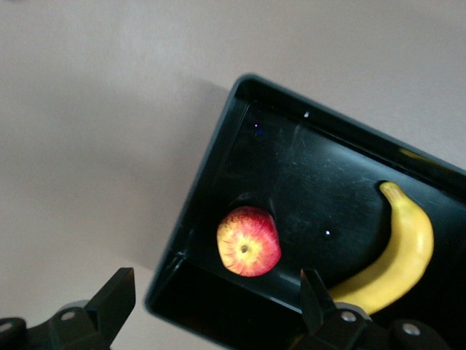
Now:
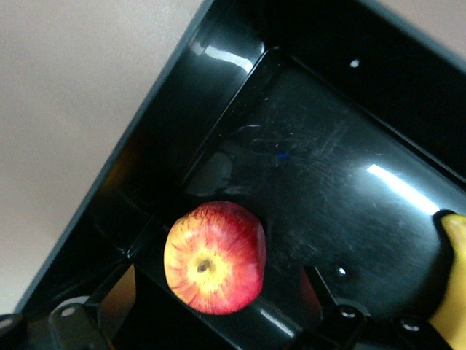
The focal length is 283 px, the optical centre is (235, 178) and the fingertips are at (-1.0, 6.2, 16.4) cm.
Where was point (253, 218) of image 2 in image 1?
[265, 212]
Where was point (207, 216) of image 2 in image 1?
[239, 219]
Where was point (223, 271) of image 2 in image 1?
[257, 249]
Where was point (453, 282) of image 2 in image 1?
[392, 223]
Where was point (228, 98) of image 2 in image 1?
[231, 140]
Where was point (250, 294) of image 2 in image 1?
[276, 258]
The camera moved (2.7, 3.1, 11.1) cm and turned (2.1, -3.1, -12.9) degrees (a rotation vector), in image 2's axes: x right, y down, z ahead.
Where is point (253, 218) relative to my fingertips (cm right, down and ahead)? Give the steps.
Match in image 1: (265, 212)
Lens distortion: small
With the camera's turn undone = (265, 212) rotated by (-2.1, 3.1, 12.9) degrees = (271, 230)
Disparity in x = 271 - 253 = 18 px
Pixels from centre = 271 - 235 = 36 px
Depth = (focal length · move right - pixels from centre · move ahead) / disparity = (283 · 2.7 - 36 · 11.1) / 18 = (764.1 - 399.6) / 18 = 364.5 / 18 = 20.2 cm
Right of the camera = (x - centre x) · depth / focal length = (253 - 235) · 20.2 / 283 = 1.3 cm
Down from the camera = (y - centre y) · depth / focal length = (218 - 178) · 20.2 / 283 = 2.9 cm
Offset = (right, down, depth) - fingertips = (1.3, 2.9, 20.2) - (-1.0, 6.2, 16.4) = (2.3, -3.3, 3.8) cm
Between the fingers? no
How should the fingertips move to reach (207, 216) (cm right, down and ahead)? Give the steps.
Match in image 1: (239, 219)
Lens distortion: small
With the camera's turn undone = (239, 219) rotated by (-2.1, 3.1, 12.9) degrees = (244, 231)
Disparity in x = 244 - 207 = 37 px
Pixels from centre = 244 - 235 = 9 px
Depth = (focal length · move right - pixels from centre · move ahead) / disparity = (283 · 2.7 - 9 · 11.1) / 37 = (764.1 - 99.9) / 37 = 664.2 / 37 = 18.0 cm
Right of the camera = (x - centre x) · depth / focal length = (207 - 235) · 18.0 / 283 = -1.8 cm
Down from the camera = (y - centre y) · depth / focal length = (216 - 178) · 18.0 / 283 = 2.4 cm
Offset = (right, down, depth) - fingertips = (-1.8, 2.4, 18.0) - (-1.0, 6.2, 16.4) = (-0.8, -3.8, 1.6) cm
Between the fingers? no
